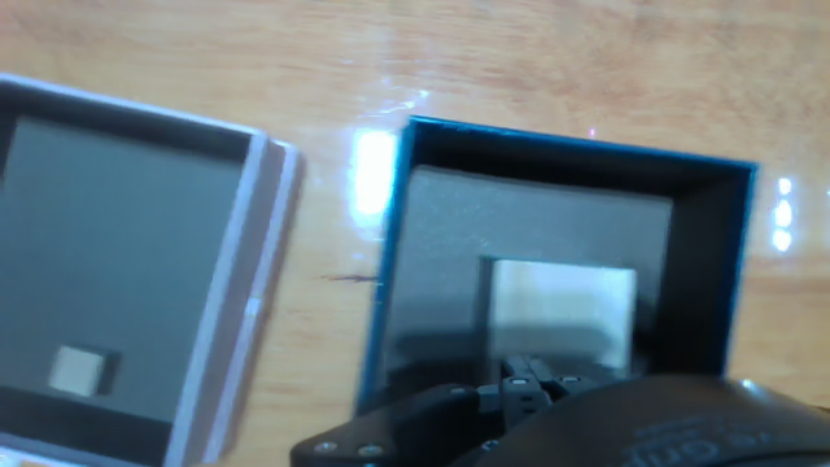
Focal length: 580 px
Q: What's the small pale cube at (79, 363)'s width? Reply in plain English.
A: About 0.9 inches.
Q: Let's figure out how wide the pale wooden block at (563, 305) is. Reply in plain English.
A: It's about 1.5 inches across.
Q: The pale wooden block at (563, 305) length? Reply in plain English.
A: 2.3 inches.
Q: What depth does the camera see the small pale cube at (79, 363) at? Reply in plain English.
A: About 10.8 inches from the camera.
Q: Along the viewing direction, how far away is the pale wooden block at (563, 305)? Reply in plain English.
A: The camera is 9.6 inches from the pale wooden block at (563, 305).
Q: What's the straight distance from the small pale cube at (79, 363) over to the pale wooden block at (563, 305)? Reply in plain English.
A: Best guess: 8.8 inches.
